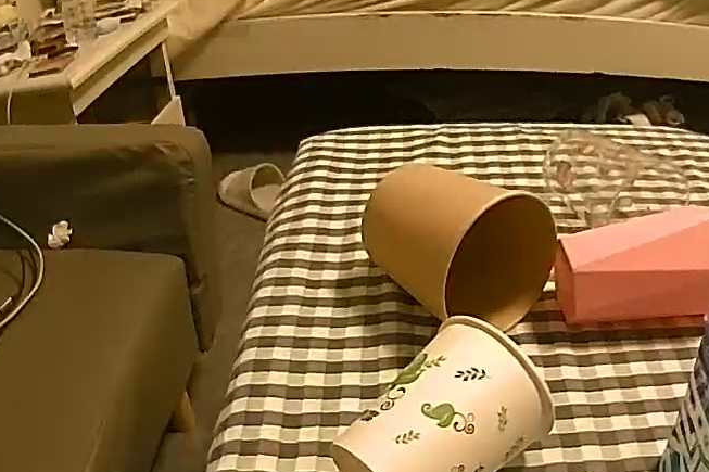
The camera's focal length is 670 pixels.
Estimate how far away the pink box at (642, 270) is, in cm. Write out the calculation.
Physical size ≈ 6.0 cm
Edges: (639, 218), (646, 322)
Apparent size = √((646 − 639)² + (322 − 218)²) = 104 px
Distance = focal length × physical size / apparent size = 670 × 6.0 / 104 = 38.7 cm
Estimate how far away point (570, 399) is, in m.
0.346
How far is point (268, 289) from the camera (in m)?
0.417
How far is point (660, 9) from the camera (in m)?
1.332
